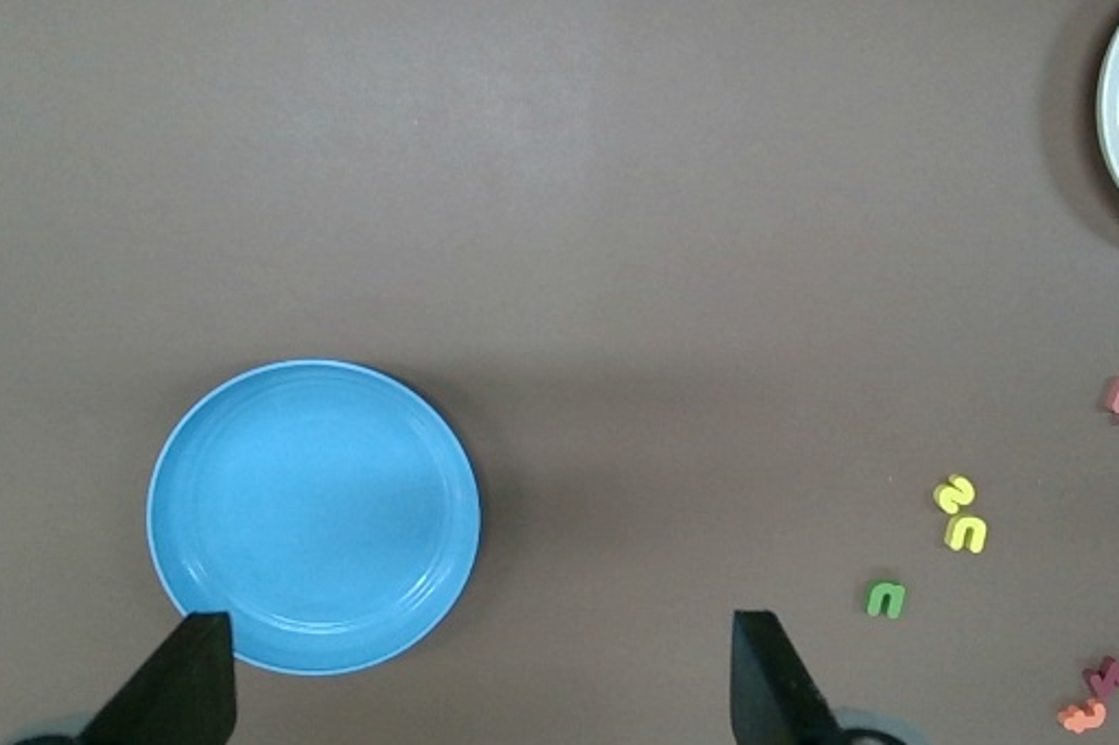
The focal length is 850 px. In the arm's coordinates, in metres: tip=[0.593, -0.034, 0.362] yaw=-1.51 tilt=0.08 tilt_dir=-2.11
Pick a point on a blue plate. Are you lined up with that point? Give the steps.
Blue plate: pixel (315, 494)
Going straight down, the gripper lands at: (480, 329)
Offset right in the picture ~ -0.106 m
Offset up in the picture ~ -0.101 m
Picture right, in the arm's axes = (cos(yaw), sin(yaw)) = (cos(-1.51), sin(-1.51)) = (0.061, -0.998)
Picture up, in the arm's axes = (-sin(yaw), cos(yaw)) = (0.998, 0.061)
Move = offset right * picture right + offset up * picture up = -0.106 * (0.061, -0.998) + (-0.101) * (0.998, 0.061) = (-0.107, 0.100) m
Goal = tip + move = (0.593, -0.034) + (-0.107, 0.100) = (0.486, 0.066) m
Distance to move = sqrt((-0.107)**2 + 0.100**2) = 0.146 m
Lined up (within 0.02 m)? 0.146 >= 0.02, so no
